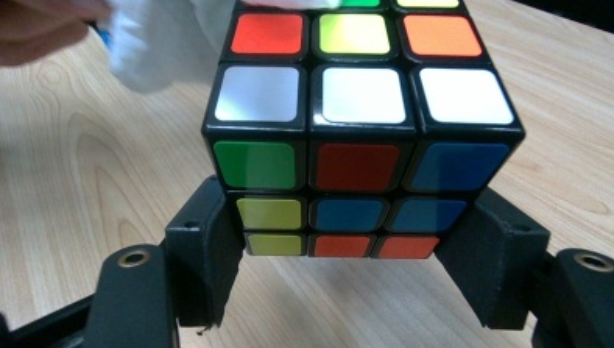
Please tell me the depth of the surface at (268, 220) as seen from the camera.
3.1 inches
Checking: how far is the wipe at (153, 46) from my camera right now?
4.0 inches
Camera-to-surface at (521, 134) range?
2.2 inches
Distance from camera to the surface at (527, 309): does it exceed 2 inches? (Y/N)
Y
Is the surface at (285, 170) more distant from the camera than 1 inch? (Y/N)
Y
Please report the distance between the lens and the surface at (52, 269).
6.4 inches
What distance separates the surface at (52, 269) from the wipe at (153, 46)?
5.1 inches
